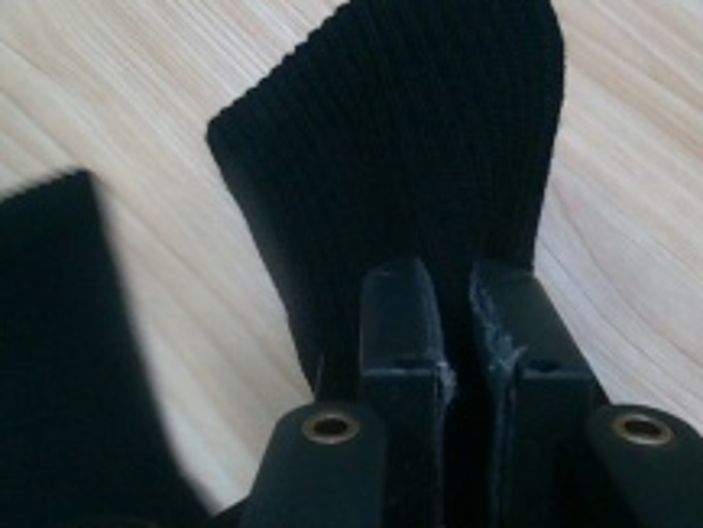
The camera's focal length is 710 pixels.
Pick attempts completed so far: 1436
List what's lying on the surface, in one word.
Fabric
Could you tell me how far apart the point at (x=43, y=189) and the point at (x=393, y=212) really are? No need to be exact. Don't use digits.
six inches
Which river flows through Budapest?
The Danube
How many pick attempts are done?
1436 pick attempts have been completed so far.
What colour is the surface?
The surface is a light beige.
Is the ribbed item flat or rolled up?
The ribbed item is lying flat.
